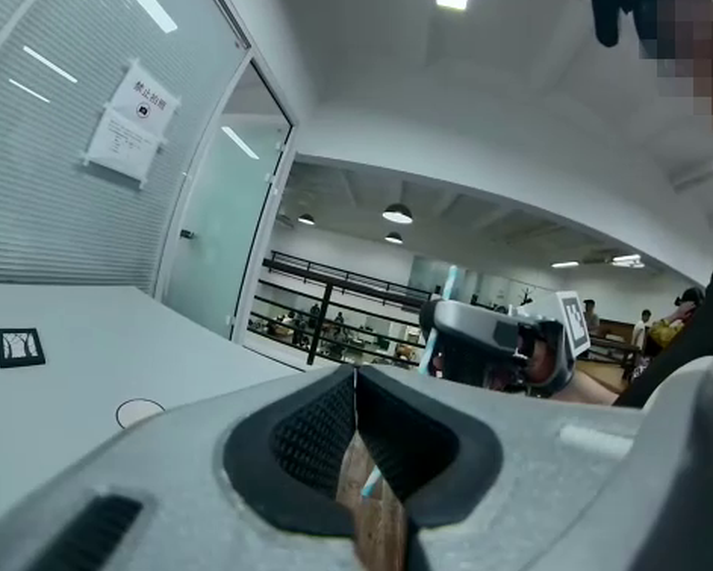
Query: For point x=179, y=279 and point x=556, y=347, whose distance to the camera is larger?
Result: The farther one is point x=179, y=279.
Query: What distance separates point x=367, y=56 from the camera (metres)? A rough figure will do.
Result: I'd say 1.9 m.
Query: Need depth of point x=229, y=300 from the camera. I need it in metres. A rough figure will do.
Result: It's about 2.0 m away.
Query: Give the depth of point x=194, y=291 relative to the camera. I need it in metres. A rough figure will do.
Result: About 2.0 m.
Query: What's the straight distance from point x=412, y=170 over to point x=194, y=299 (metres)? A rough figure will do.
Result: Best guess: 2.5 m.
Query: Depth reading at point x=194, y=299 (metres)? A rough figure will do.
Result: Approximately 2.0 m.
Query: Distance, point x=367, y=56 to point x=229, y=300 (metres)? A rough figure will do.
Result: About 3.1 m, straight-line.
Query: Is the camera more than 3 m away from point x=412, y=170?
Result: No.
